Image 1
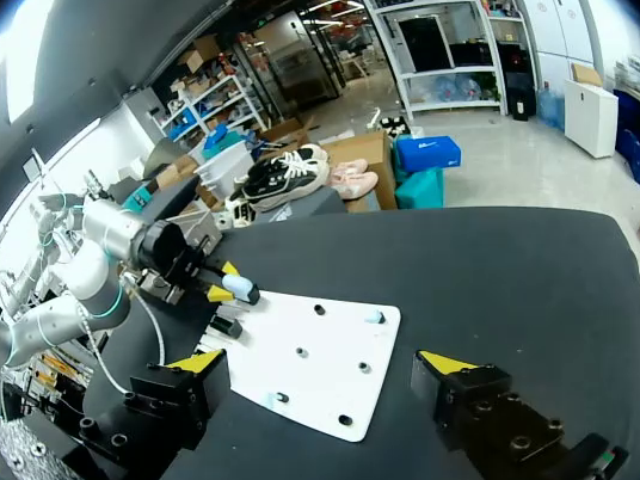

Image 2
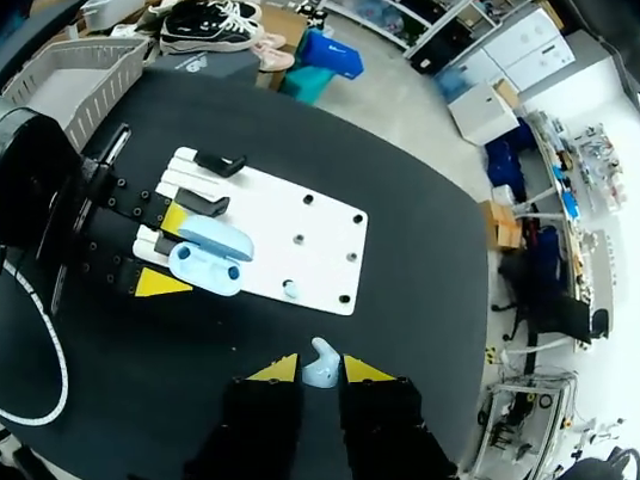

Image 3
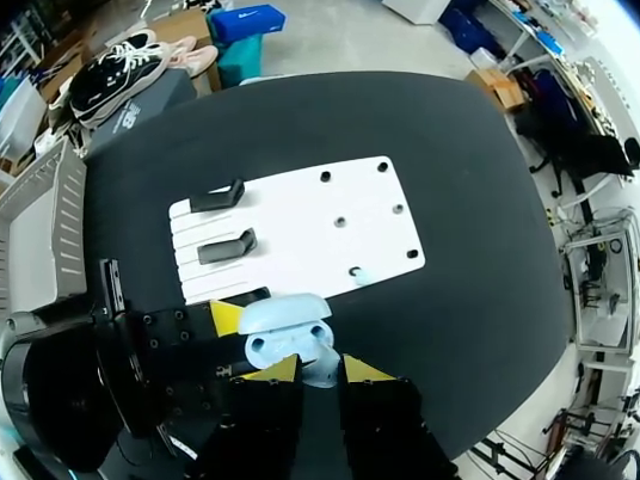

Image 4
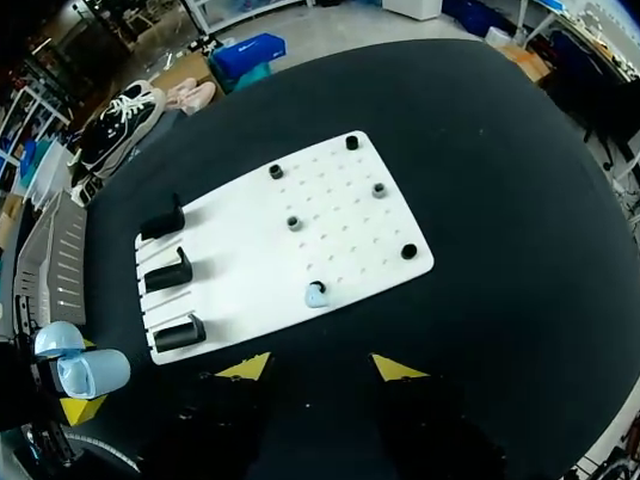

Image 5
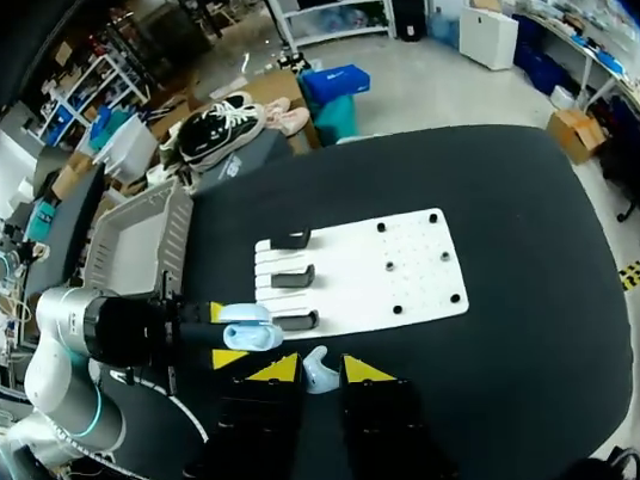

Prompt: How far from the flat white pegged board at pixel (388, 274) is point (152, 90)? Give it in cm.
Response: 373.4 centimetres

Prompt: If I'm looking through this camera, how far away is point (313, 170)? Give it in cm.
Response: 45.2 centimetres

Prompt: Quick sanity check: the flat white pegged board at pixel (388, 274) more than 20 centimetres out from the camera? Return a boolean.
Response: True

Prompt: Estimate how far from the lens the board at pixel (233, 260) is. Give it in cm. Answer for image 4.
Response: 22.3 centimetres

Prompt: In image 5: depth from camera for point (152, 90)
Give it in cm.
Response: 236.9 centimetres

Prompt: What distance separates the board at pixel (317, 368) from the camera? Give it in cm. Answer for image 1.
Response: 25.8 centimetres

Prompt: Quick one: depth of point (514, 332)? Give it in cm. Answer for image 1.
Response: 19.5 centimetres

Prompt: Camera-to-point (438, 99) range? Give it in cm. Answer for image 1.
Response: 242.2 centimetres

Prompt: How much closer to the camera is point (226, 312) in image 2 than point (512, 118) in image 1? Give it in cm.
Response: 162.4 centimetres

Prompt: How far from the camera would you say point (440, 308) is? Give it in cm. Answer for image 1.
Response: 25.7 centimetres

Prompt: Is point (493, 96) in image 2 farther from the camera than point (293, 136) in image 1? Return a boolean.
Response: False

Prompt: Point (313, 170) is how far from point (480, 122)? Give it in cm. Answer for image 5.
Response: 160.4 centimetres

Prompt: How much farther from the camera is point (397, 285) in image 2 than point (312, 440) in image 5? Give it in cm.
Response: 12.0 centimetres

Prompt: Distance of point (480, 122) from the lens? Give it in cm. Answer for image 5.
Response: 135.6 centimetres

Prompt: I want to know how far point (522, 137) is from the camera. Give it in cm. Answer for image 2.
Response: 209.3 centimetres

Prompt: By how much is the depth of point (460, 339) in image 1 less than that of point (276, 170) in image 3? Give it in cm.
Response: 9.0 centimetres

